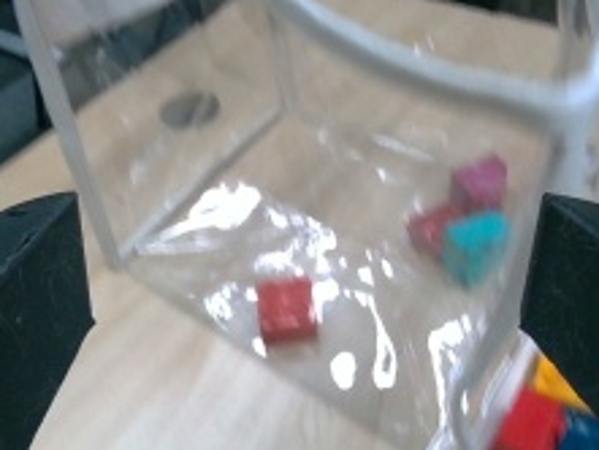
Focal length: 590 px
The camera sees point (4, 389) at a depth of 0.072 m.
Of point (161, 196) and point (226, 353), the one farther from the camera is point (161, 196).
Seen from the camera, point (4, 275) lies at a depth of 0.074 m.
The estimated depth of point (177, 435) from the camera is 0.299 m.
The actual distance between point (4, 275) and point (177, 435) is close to 0.249 m.
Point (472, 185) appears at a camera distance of 0.362 m.
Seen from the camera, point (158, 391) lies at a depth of 0.317 m.
